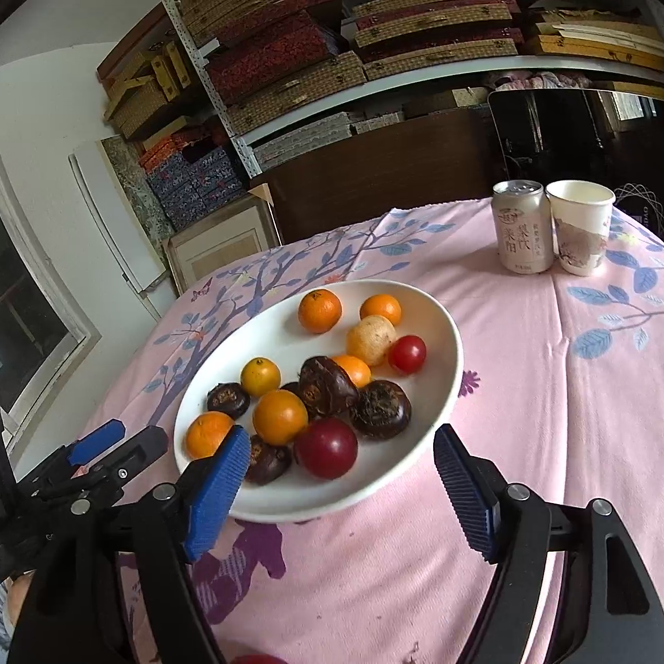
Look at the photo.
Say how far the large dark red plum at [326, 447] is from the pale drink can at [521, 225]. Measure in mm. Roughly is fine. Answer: 264 mm or so.
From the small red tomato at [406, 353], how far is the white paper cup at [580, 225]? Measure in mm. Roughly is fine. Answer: I'd say 208 mm.
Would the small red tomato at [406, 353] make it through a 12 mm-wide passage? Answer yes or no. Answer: No.
